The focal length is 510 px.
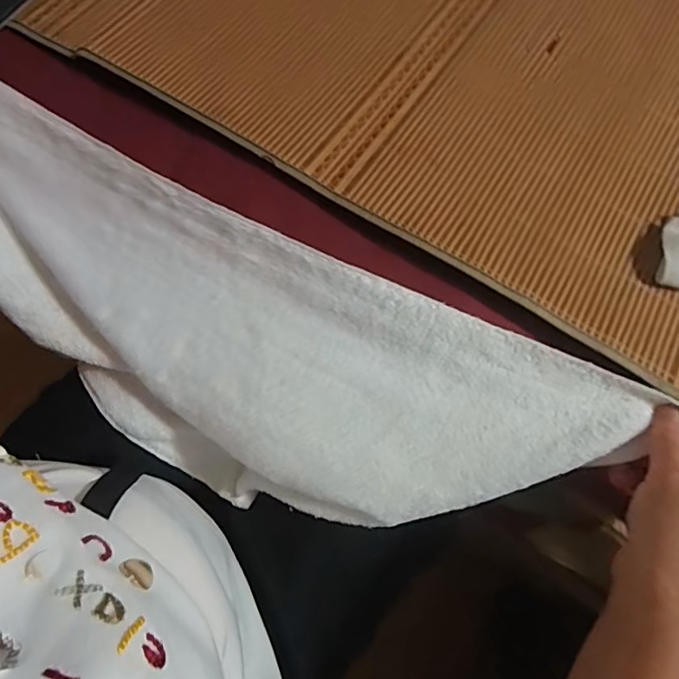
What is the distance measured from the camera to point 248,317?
0.410 meters

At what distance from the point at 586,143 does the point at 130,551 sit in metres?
0.561

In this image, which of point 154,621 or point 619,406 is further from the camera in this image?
point 619,406

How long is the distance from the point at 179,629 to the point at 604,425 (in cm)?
30.8

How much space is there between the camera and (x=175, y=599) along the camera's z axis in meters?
0.277

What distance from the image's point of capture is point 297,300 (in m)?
0.405

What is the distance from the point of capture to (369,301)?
15.45 inches

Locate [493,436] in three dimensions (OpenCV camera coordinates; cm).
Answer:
(10.7, 6.9, 39.0)

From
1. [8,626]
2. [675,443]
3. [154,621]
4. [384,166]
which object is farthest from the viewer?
[384,166]

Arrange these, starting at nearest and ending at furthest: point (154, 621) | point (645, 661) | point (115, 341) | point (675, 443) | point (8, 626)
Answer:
point (8, 626)
point (154, 621)
point (645, 661)
point (675, 443)
point (115, 341)

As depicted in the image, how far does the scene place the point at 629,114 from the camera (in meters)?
0.576

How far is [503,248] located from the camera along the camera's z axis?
47.2 centimetres

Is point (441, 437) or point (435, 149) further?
point (435, 149)

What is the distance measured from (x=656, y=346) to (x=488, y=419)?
0.584ft

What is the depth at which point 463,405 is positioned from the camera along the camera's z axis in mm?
392

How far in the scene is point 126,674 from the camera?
0.211 metres

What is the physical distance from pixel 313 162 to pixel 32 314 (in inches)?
11.52

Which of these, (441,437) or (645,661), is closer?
(645,661)

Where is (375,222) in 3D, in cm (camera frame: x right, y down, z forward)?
(2.9, -10.5, 46.2)

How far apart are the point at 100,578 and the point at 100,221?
294 mm

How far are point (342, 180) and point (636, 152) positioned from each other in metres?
0.307

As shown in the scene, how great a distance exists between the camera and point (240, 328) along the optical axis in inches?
16.16

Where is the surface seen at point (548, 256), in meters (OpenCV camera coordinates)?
(0.179, -0.074, 0.479)
